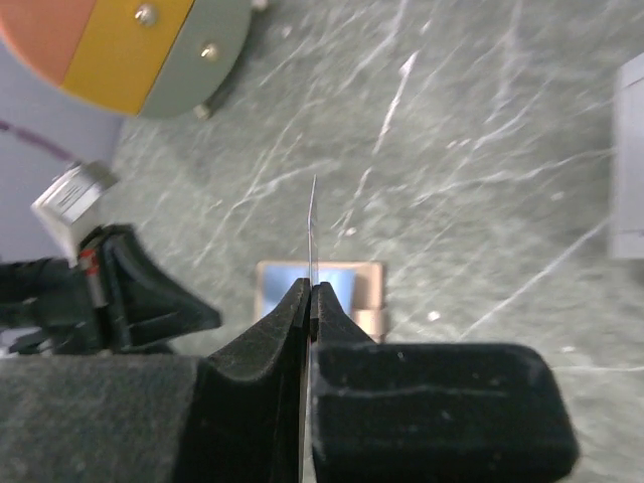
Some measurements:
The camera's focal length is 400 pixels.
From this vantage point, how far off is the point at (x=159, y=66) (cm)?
43.5 cm.

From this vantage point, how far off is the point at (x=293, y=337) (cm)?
9.0 cm.

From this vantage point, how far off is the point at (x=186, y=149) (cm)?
56.0 cm.

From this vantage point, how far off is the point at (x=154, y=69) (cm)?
43.4 cm.

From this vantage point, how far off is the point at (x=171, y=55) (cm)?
43.4 cm.

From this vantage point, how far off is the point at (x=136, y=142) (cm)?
64.5 cm.

